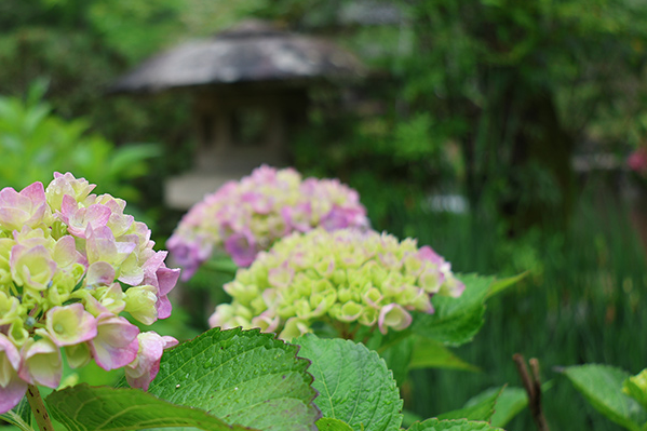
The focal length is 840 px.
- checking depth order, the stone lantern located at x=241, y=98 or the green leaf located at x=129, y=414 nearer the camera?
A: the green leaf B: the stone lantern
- A
